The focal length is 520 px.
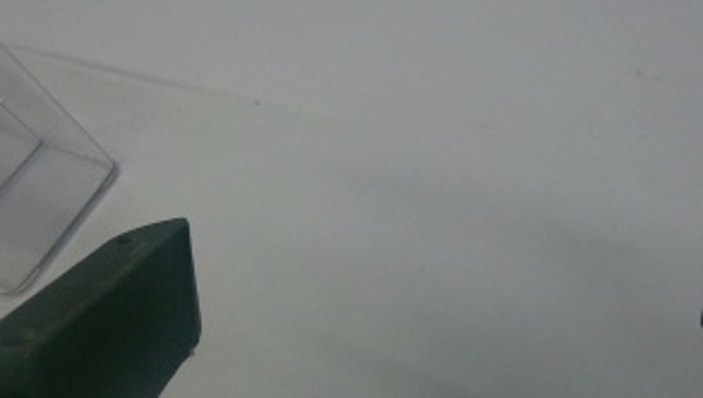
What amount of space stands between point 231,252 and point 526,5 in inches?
6.00

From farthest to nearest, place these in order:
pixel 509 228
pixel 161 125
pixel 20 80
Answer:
pixel 161 125, pixel 20 80, pixel 509 228

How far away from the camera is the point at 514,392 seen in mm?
133

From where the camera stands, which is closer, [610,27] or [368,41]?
[610,27]

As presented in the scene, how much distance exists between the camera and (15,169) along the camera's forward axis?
0.721 ft

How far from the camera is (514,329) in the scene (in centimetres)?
14.2

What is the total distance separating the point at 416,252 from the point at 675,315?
0.075 metres

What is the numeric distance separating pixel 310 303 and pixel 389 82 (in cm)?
9.2

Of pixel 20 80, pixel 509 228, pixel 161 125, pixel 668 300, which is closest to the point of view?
pixel 668 300

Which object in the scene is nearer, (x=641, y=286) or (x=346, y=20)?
(x=641, y=286)

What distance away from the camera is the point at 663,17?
19.0cm

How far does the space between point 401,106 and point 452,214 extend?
5.1cm

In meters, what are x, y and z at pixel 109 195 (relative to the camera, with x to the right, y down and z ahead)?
(-0.090, -0.001, 0.203)

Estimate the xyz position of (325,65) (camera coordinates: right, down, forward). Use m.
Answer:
(-0.010, -0.055, 0.217)

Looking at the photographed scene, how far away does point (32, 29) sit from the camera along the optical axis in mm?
278

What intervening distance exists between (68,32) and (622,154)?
261 mm

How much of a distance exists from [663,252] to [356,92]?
0.122m

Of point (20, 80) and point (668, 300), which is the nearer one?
point (668, 300)

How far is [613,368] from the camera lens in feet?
0.427

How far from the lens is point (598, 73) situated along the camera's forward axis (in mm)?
183

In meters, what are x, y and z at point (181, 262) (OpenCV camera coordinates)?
(-0.028, 0.011, 0.090)

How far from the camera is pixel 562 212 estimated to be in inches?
6.18

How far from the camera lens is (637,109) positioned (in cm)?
17.1
